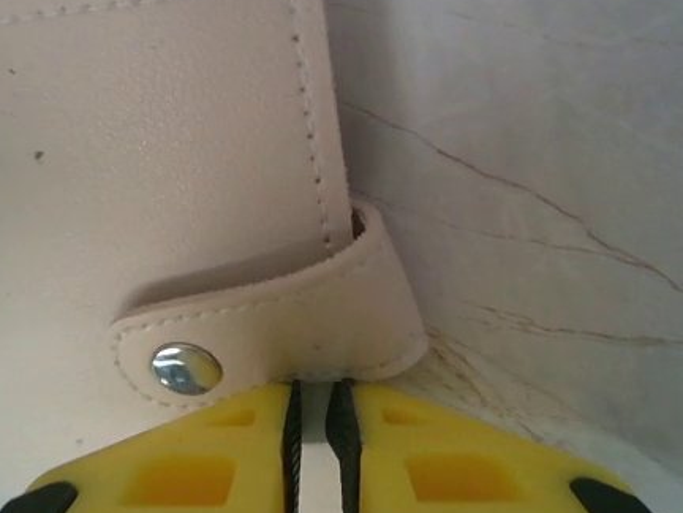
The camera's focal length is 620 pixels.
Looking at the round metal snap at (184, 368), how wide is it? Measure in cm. 1.0 cm
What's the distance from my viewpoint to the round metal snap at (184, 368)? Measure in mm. 87 mm
